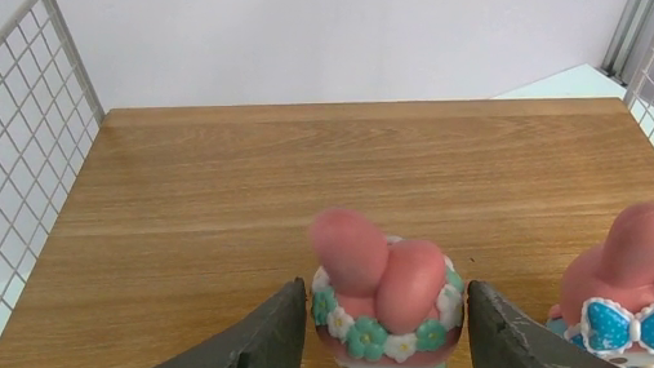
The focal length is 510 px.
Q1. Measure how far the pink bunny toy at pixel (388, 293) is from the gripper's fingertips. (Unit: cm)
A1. 2.4 centimeters

